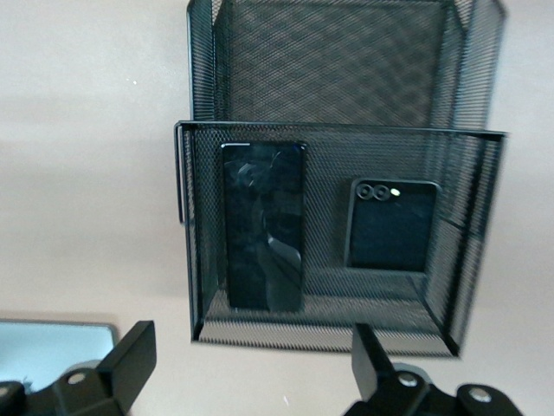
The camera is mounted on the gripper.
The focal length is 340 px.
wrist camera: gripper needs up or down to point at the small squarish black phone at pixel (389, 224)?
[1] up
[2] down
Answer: 1
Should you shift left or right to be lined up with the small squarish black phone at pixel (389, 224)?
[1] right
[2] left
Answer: 1
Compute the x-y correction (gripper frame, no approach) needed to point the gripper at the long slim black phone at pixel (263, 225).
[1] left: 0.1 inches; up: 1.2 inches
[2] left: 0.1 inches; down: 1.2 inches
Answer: 1
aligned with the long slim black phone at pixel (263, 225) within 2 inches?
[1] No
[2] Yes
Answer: 2
